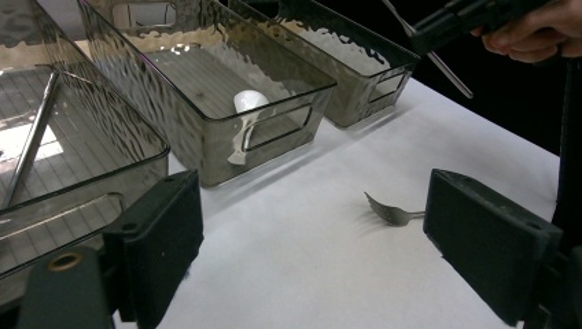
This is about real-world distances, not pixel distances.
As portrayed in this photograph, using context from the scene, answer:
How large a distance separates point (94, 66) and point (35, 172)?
95 millimetres

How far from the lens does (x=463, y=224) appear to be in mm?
81

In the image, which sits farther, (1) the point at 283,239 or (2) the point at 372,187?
(2) the point at 372,187

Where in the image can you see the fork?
(387, 211)

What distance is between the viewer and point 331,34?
50.3cm

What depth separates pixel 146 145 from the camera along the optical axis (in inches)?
8.11

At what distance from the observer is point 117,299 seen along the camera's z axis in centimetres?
6.4

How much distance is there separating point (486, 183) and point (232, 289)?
1.108ft

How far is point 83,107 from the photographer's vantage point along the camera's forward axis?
11.50 inches

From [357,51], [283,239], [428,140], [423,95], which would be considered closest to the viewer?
[283,239]

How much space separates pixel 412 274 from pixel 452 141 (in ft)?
0.84

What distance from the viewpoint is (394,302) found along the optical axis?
0.22 m

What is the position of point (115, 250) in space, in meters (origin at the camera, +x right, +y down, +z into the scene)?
(-0.037, 0.018, 0.063)

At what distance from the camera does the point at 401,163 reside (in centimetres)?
35.7

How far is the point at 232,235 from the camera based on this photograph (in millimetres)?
234

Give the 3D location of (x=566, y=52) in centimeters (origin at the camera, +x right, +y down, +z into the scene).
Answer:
(27.5, -11.1, 29.4)

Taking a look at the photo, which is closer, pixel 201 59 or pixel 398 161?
pixel 398 161

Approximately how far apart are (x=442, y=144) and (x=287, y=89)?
0.23 metres
